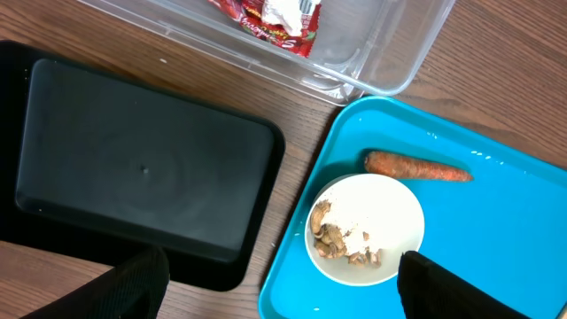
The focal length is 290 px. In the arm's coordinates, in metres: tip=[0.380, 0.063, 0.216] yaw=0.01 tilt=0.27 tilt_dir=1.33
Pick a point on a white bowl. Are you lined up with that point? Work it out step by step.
White bowl: at (365, 190)
Going straight down, the gripper lands at: (269, 152)
Offset right in the picture ≈ 0.101 m
Offset up in the picture ≈ -0.037 m
Picture right, in the arm's axes = (cos(yaw), sin(yaw)) = (cos(0.01), sin(0.01)) = (1.000, 0.010)
Picture up, in the arm's axes = (-sin(yaw), cos(yaw)) = (-0.010, 1.000)
Move = offset right · picture right + offset up · picture up = 0.101 · (1.000, 0.010) + (-0.037) · (-0.010, 1.000) = (0.101, -0.036) m
Goal = tip + move = (0.380, 0.063) + (0.101, -0.036) = (0.481, 0.027) m
Distance to move = √(0.101² + (-0.036)²) = 0.107 m
Lined up (within 0.02 m)? 0.107 ≥ 0.02, so no
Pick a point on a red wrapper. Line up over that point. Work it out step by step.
Red wrapper: at (299, 41)
Going straight down, the gripper lands at: (269, 152)
Offset right in the picture ≈ 0.026 m
Offset up in the picture ≈ 0.107 m
Picture right, in the arm's axes = (cos(yaw), sin(yaw)) = (cos(0.01), sin(0.01)) = (1.000, 0.010)
Picture up, in the arm's axes = (-sin(yaw), cos(yaw)) = (-0.010, 1.000)
Move = offset right · picture right + offset up · picture up = 0.026 · (1.000, 0.010) + 0.107 · (-0.010, 1.000) = (0.025, 0.107) m
Goal = tip + move = (0.380, 0.063) + (0.025, 0.107) = (0.405, 0.170) m
Distance to move = √(0.025² + 0.107²) = 0.110 m
Lined up to begin with (within 0.02 m)? 0.110 ≥ 0.02, so no
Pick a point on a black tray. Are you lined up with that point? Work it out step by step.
Black tray: at (95, 190)
Going straight down, the gripper lands at: (269, 152)
Offset right in the picture ≈ -0.188 m
Offset up in the picture ≈ -0.041 m
Picture right, in the arm's axes = (cos(yaw), sin(yaw)) = (cos(0.01), sin(0.01)) = (1.000, 0.010)
Picture up, in the arm's axes = (-sin(yaw), cos(yaw)) = (-0.010, 1.000)
Move = offset right · picture right + offset up · picture up = -0.188 · (1.000, 0.010) + (-0.041) · (-0.010, 1.000) = (-0.188, -0.043) m
Goal = tip + move = (0.380, 0.063) + (-0.188, -0.043) = (0.192, 0.020) m
Distance to move = √((-0.188)² + (-0.043)²) = 0.193 m
Lined up (within 0.02 m)? 0.193 ≥ 0.02, so no
